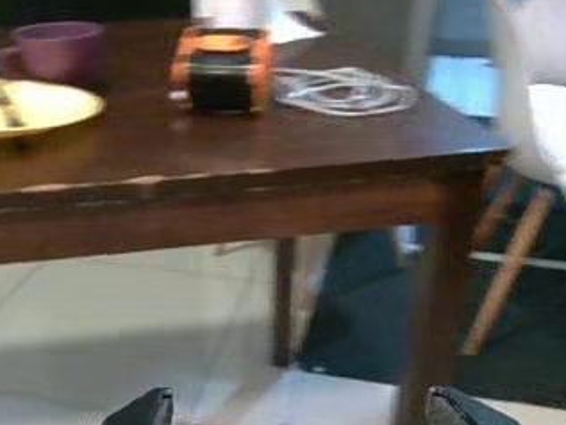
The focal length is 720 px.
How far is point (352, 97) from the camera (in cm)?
76.6
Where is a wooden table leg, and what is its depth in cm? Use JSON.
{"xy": [432, 336], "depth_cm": 75.2}
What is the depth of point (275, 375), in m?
1.419
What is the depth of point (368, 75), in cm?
82.8
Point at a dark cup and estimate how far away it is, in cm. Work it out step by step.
Position in the image: (65, 50)
Opposite edges: (20, 54), (104, 54)
Apparent size = 104 − 20 = 84 px
True size ≈ 9.1 cm
Distance = focal length × true size ÷ apparent size = 720 × 9.1 ÷ 84 = 78.0 cm
